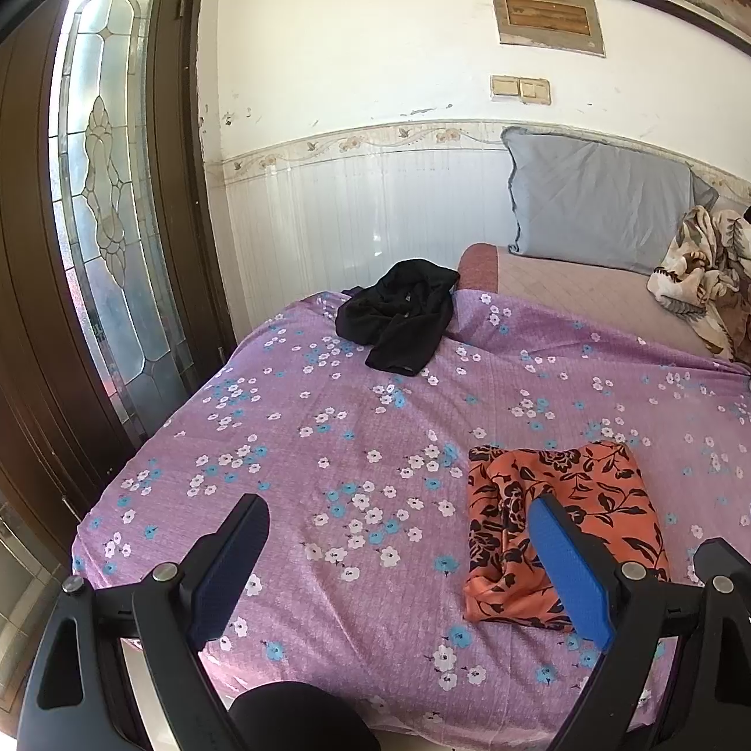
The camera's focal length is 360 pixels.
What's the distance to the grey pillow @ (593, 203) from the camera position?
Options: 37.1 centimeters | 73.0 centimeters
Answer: 73.0 centimeters
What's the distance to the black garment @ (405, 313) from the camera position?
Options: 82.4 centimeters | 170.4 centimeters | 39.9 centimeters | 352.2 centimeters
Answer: 82.4 centimeters
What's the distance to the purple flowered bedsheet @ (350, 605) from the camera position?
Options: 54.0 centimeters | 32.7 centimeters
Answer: 32.7 centimeters
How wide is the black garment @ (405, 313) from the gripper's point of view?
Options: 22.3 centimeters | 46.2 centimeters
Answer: 22.3 centimeters
